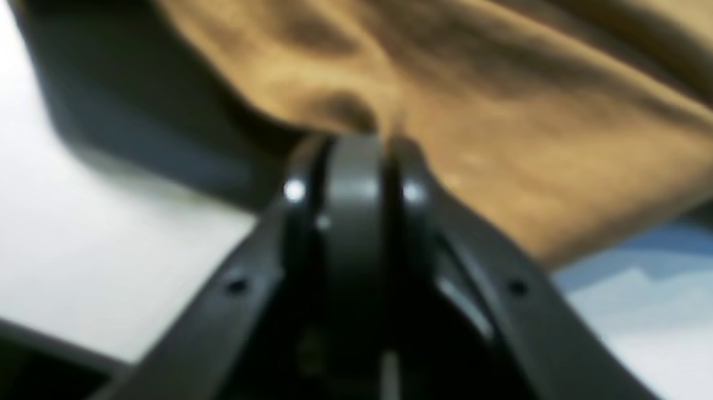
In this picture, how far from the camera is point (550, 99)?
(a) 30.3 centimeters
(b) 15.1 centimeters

(b) 15.1 centimeters

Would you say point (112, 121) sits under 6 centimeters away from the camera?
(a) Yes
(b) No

(b) No

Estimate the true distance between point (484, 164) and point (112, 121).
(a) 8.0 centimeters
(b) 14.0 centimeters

(a) 8.0 centimeters

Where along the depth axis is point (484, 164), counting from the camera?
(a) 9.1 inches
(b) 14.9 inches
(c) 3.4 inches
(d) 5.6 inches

(d) 5.6 inches

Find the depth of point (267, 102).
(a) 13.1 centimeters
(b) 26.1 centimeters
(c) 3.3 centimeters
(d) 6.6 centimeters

(a) 13.1 centimeters

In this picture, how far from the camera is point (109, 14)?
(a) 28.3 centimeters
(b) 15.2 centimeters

(b) 15.2 centimeters

